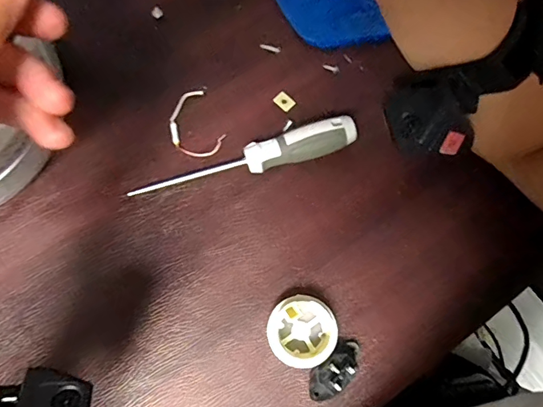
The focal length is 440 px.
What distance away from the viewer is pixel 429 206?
33.6 cm

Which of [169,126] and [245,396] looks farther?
[169,126]

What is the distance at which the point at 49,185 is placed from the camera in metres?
0.348

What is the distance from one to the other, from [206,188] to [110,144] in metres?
0.088

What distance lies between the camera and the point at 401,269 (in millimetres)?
333

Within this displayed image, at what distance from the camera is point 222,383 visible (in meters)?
0.313

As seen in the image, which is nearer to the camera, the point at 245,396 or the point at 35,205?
the point at 245,396

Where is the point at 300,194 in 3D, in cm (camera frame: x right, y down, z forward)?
(2.3, -0.7, 34.7)

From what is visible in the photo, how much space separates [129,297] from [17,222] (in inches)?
4.17

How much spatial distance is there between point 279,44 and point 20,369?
322 mm

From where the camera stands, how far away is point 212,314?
0.325m

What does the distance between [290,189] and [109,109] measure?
0.163 meters

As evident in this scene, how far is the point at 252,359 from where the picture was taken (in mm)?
317

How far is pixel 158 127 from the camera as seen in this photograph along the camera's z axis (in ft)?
1.185

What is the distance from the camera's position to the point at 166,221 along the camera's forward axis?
342mm

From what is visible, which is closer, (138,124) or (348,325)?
(348,325)

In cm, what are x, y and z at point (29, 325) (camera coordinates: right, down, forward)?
(-17.6, 8.9, 32.1)

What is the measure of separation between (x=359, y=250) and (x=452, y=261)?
6.9cm

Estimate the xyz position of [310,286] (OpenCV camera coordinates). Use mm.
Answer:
(29, 62, 331)

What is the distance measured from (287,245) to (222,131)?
0.353ft

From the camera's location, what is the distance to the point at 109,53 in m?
0.368
